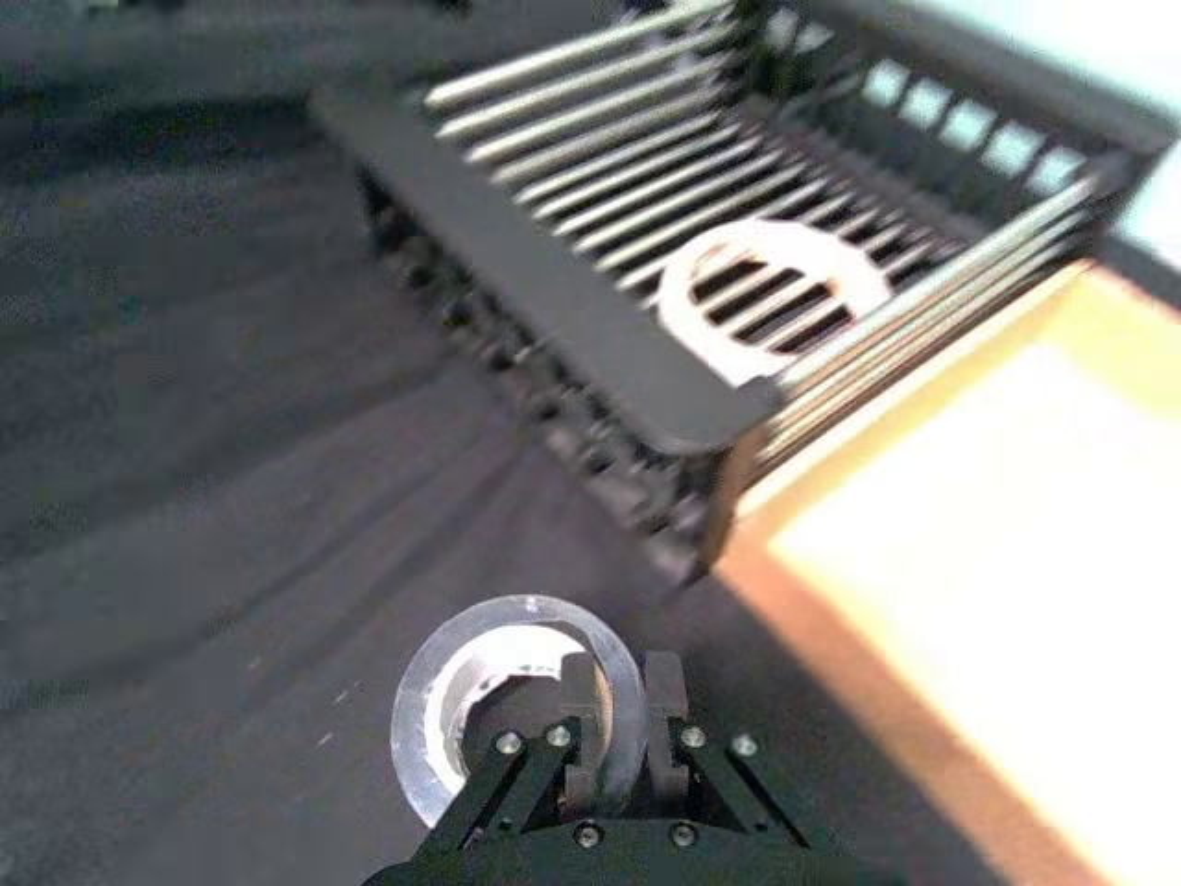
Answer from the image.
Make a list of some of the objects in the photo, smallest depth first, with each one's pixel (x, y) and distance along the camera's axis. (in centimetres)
orange box: [978, 563], 25.3 cm
white ring: [820, 255], 32.4 cm
black dish rack: [534, 205], 36.0 cm

